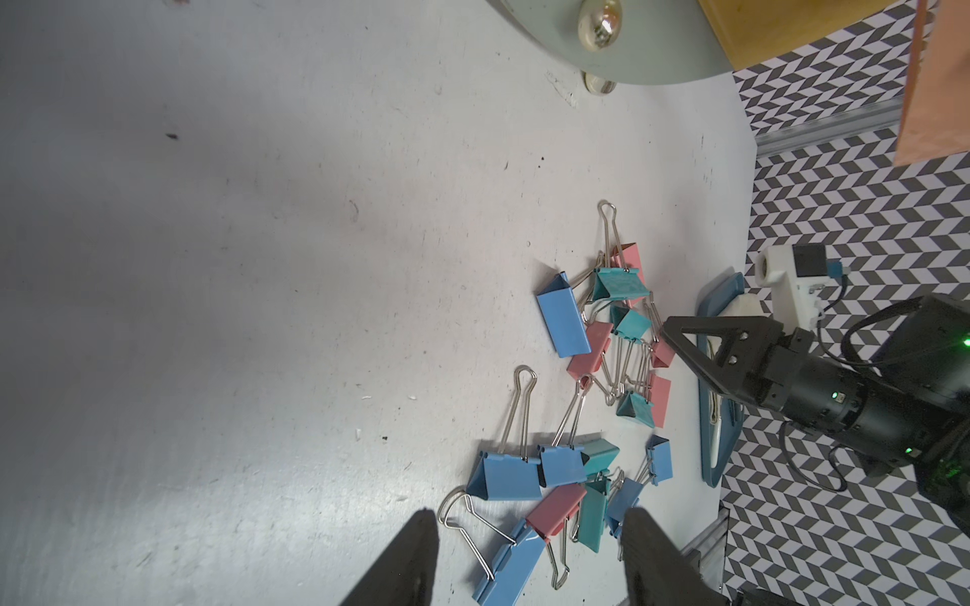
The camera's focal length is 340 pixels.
Q: How much lateral travel brings the tool tip in line with the pink clip at (557, 508)?
1: 3 centimeters right 2: 3 centimeters left
A: 1
Q: Along the tool's pointing axis, how far past the tip is the pink clip at (557, 508)?
1: 28 centimeters 2: 11 centimeters 3: 17 centimeters
A: 2
Q: How far is the blue clip at (557, 301) from the end effector fingertips?
1: 26 centimeters 2: 16 centimeters
A: 2
